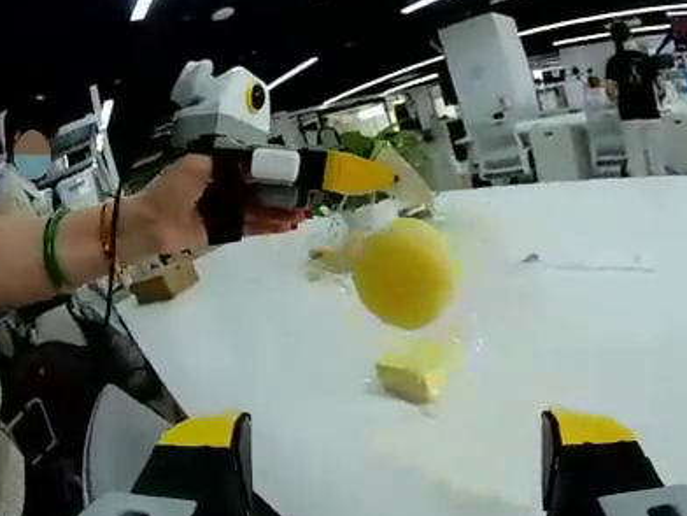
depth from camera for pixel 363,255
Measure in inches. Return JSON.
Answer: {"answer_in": 10.4}
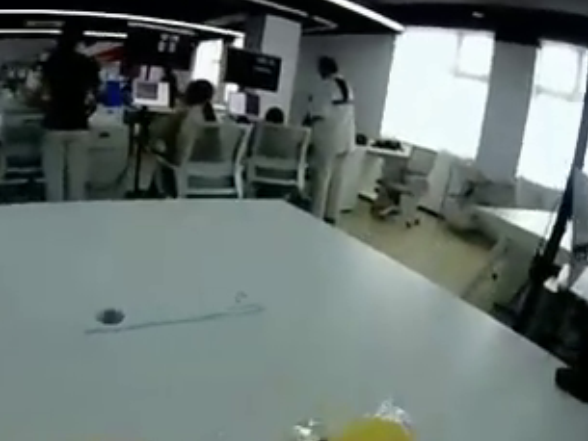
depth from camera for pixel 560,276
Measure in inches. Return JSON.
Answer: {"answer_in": 32.8}
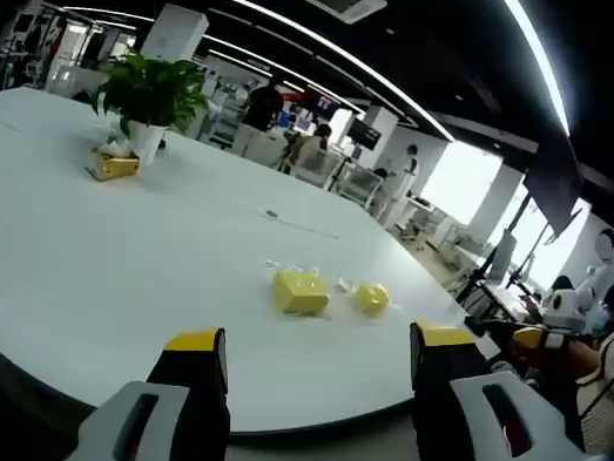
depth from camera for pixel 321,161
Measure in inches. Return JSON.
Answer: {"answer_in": 113.0}
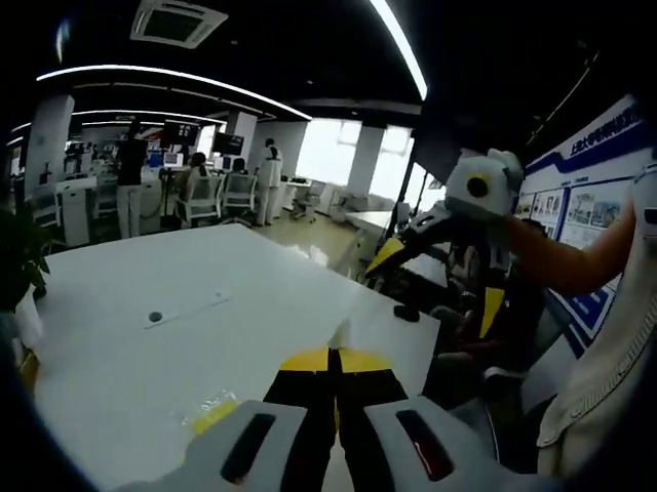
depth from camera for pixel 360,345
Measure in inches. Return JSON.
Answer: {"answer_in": 21.0}
